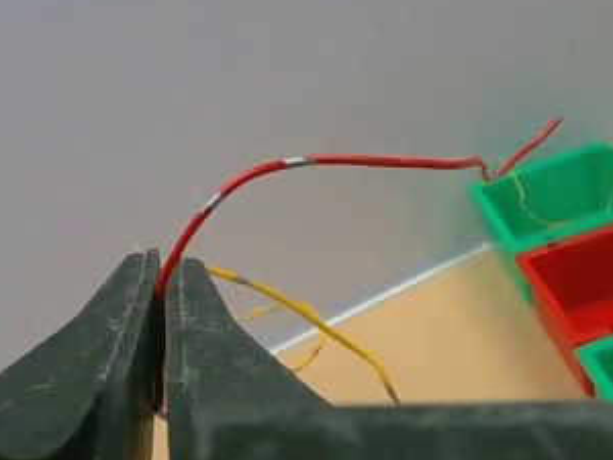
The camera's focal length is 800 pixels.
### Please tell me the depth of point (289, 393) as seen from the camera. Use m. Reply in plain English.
Somewhere near 0.085 m.

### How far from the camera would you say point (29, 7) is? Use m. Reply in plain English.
Point (29, 7) sits about 0.573 m away.

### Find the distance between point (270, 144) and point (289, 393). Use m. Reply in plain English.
My estimate is 0.647 m.

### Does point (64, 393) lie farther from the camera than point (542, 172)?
nope

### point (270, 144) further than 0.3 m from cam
yep

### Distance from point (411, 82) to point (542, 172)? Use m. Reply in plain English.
About 0.181 m, straight-line.

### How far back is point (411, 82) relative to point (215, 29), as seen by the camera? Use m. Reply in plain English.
Roughly 0.106 m farther from the camera.

